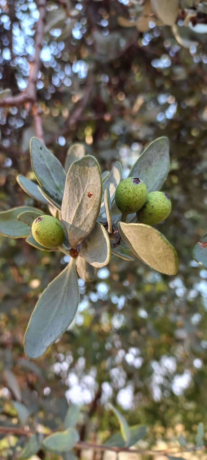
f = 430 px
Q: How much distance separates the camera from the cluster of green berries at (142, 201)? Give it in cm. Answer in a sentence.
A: Measured from the camera, the cluster of green berries at (142, 201) is 20.4 centimetres away.
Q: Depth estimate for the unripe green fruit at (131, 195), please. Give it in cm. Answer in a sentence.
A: The distance from the camera to the unripe green fruit at (131, 195) is 20.0 centimetres.
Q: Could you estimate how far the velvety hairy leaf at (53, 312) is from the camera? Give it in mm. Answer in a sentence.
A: In this image, the depth of the velvety hairy leaf at (53, 312) is roughly 217 millimetres.
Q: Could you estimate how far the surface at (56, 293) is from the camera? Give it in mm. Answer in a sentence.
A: The surface at (56, 293) appears at a camera distance of 222 millimetres.
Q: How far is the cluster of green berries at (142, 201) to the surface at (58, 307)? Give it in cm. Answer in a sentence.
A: The distance of the cluster of green berries at (142, 201) from the surface at (58, 307) is about 6.8 centimetres.
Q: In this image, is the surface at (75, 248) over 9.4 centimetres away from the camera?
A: yes
